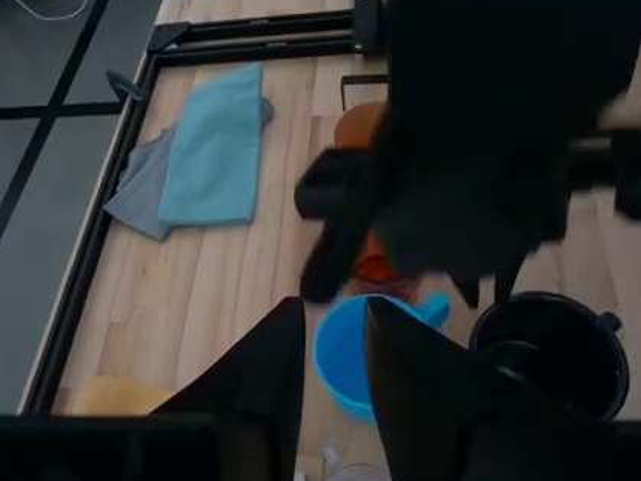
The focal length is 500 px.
true distance the point at 208,323 to the point at 112,43: 215.5 cm.
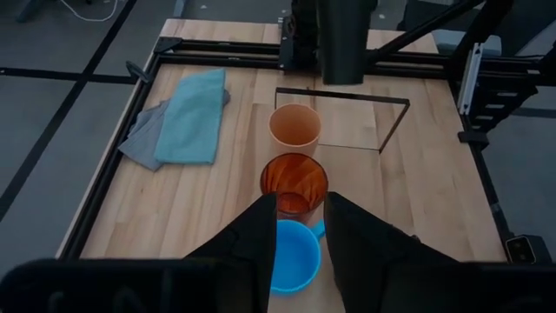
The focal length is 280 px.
true distance the point at 325,62 to the point at 480,180: 41.3 cm.
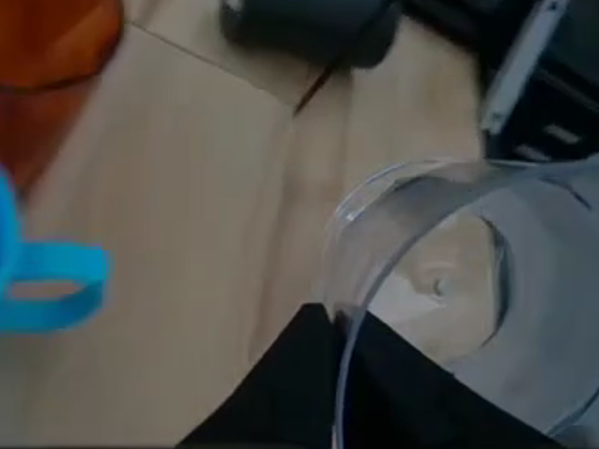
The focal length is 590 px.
true distance the point at 31,435 to the point at 265,61: 33.8 cm.
